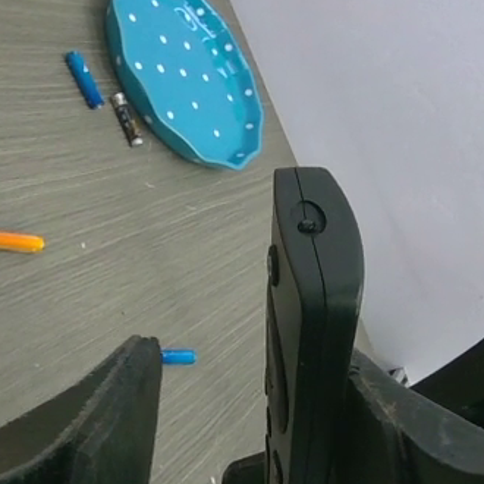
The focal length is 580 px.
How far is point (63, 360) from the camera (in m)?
0.34
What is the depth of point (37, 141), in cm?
37.7
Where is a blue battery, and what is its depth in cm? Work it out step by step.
Pixel: (79, 68)
Edge pixels: (70, 51), (98, 106)
Span in the image = √((98 − 70)² + (106 − 51)²) = 62 px
True span ≈ 4.3 cm
Distance from the camera = focal length × true span ÷ span in the image = 580 × 4.3 ÷ 62 = 40.2 cm
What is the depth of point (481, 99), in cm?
62.6
